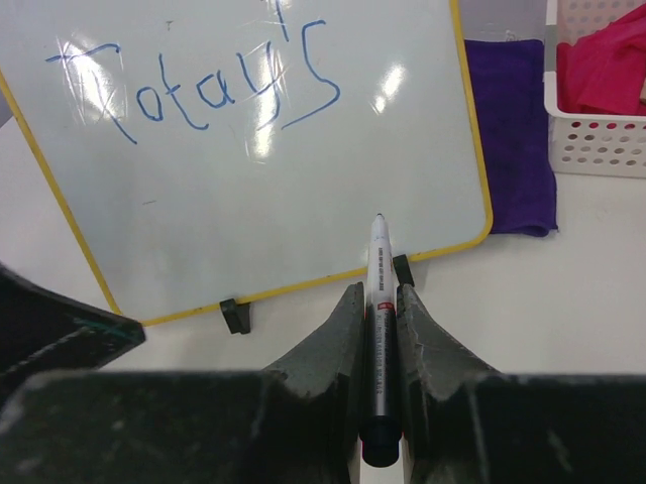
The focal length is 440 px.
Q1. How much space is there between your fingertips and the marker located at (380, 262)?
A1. About 0.02 meters.

